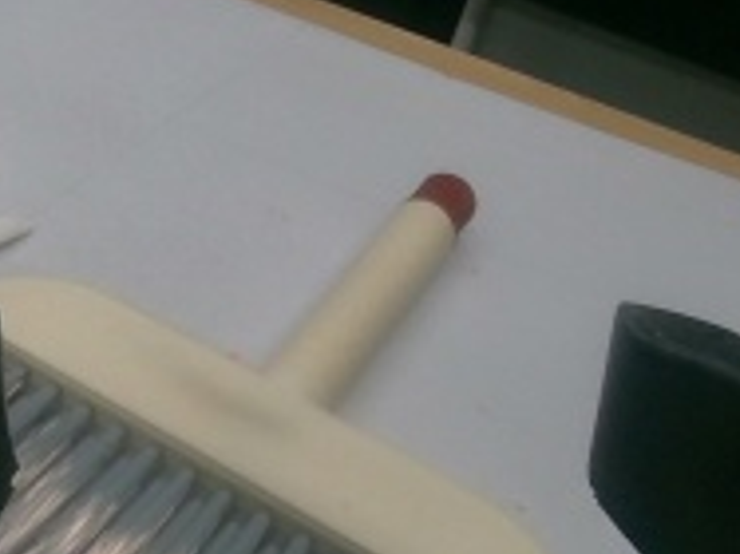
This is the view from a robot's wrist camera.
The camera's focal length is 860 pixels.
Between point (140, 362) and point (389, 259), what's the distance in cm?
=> Straight-line distance, point (140, 362) to point (389, 259): 10.0 centimeters.
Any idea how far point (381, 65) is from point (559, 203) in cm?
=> A string stretched from point (381, 65) to point (559, 203) would measure 12.7 centimeters.
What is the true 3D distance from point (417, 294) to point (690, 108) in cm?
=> The real-world distance between point (417, 294) and point (690, 108) is approximately 147.8 centimeters.
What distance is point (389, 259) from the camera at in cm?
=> From the lens, point (389, 259) is about 27.5 centimeters away.
